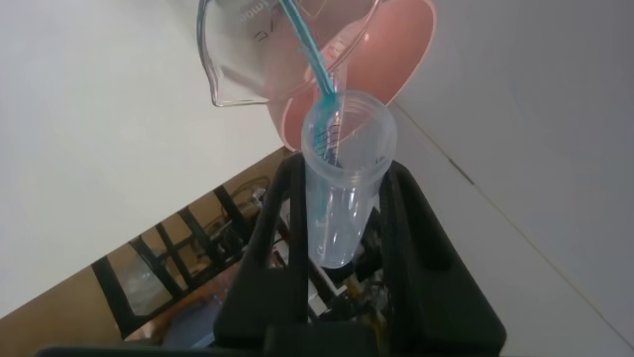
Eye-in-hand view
Distance of the spot at pixel (476, 126) from camera < 60 cm?
A: Yes B: No
A: Yes
Taking depth into account, what's the distance between the spot at pixel (489, 283) and the spot at pixel (58, 80)?
A: 59.7 cm B: 34.1 cm C: 11.1 cm D: 19.5 cm
A: 59.7 cm
What depth would a depth sensor at the camera report for the spot at pixel (558, 219)?
A: 34.0 cm B: 13.0 cm C: 21.1 cm
A: 34.0 cm
The spot at pixel (262, 65) vs the spot at pixel (489, 283): is the first one farther from the camera?
A: Yes B: No
B: No
